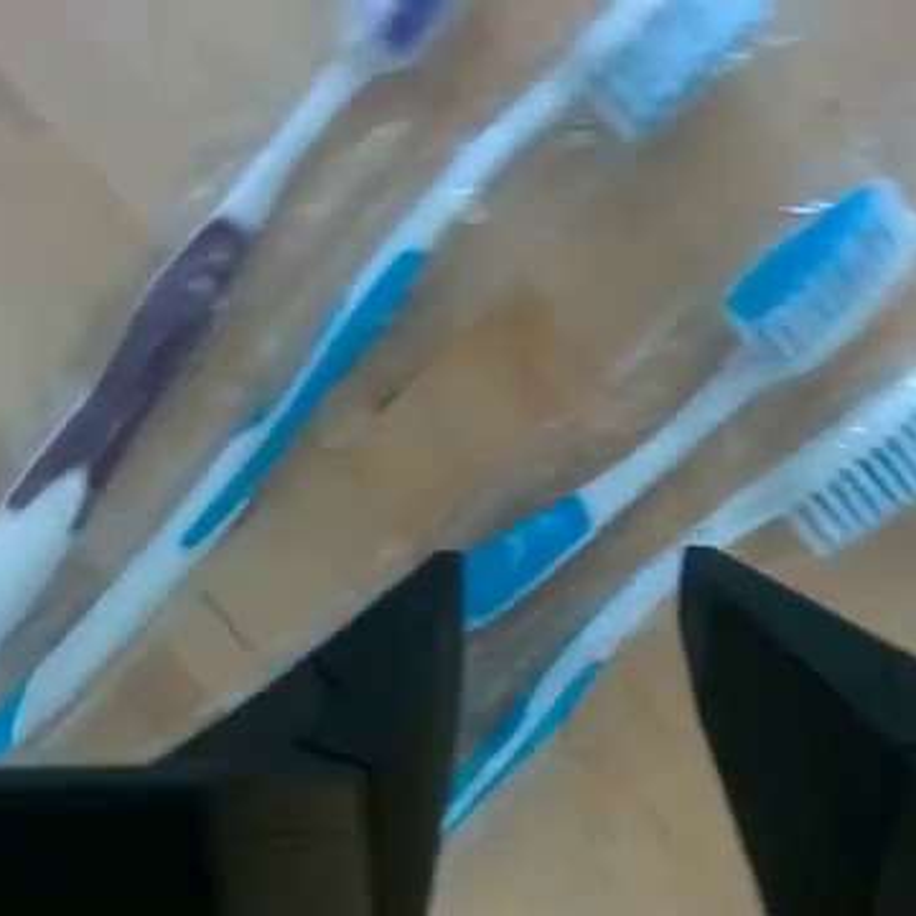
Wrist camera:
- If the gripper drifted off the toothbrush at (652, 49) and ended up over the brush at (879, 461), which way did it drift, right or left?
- right
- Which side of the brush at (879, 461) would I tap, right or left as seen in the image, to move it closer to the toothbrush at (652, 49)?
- right
